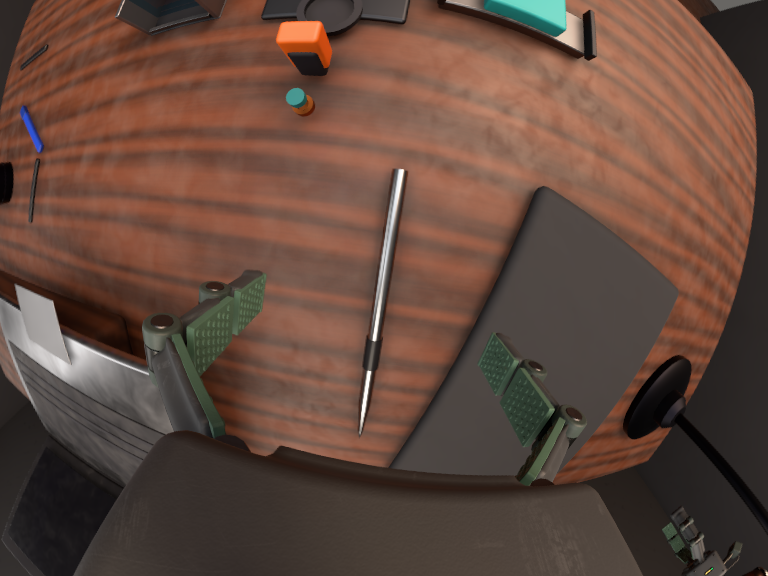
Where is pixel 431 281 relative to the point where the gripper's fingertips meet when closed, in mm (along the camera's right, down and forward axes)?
(54, -27, 142)

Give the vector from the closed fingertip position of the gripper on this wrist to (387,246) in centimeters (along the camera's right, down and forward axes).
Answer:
(0.7, -6.1, 11.4)

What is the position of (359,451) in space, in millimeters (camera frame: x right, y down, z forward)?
(-37, 248, 397)

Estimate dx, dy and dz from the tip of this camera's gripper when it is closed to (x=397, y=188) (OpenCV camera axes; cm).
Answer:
(1.6, -11.4, 9.5)

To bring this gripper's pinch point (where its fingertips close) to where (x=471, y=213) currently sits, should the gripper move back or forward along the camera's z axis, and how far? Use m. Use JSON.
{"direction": "forward", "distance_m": 0.119}

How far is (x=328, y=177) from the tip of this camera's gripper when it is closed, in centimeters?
17.5

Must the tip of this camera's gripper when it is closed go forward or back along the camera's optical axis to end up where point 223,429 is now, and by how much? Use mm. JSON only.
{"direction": "back", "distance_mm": 110}

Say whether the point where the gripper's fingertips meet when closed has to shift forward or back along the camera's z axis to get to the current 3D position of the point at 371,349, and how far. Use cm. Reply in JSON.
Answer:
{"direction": "forward", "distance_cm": 14.9}

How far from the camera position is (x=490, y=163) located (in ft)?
0.89

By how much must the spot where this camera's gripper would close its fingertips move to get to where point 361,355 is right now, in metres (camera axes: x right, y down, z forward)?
(-0.023, 0.059, 0.170)

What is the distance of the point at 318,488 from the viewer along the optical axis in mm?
36

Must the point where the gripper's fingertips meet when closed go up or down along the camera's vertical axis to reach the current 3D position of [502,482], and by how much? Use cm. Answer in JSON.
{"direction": "down", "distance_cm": 2.2}

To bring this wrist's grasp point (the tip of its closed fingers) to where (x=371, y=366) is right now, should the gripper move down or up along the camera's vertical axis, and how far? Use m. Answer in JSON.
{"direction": "down", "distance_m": 0.069}

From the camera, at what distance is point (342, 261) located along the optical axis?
303 millimetres

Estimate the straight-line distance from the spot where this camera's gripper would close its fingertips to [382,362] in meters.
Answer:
0.19

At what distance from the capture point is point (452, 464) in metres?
0.38

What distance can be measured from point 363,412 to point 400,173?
285 millimetres

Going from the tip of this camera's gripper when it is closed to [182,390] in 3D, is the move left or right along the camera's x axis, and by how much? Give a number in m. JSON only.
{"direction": "left", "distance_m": 0.054}
